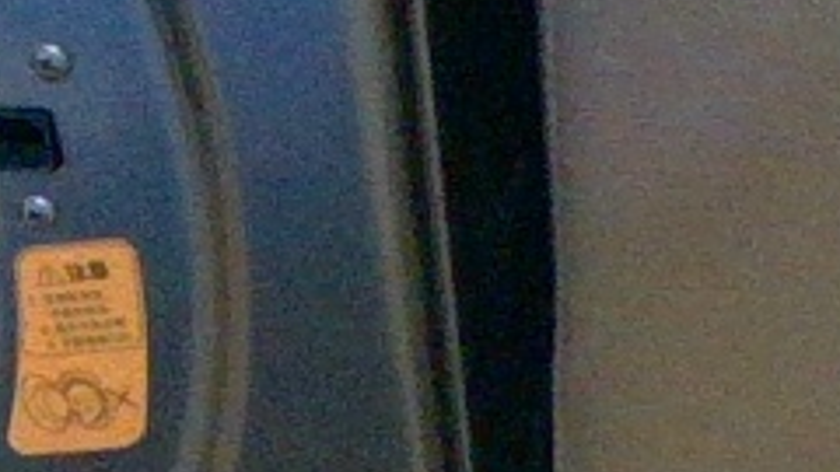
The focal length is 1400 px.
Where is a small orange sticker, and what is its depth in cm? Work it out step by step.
Pixel: (78, 347)
Edges: (15, 347), (148, 347)
Size in pixels = 148 − 15 = 133 px
True size ≈ 3.5 cm
Distance = focal length × true size / size in pixels = 1400 × 3.5 / 133 = 36.8 cm
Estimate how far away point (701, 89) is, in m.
0.32
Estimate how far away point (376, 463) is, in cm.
35.9
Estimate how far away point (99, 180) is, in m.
0.32
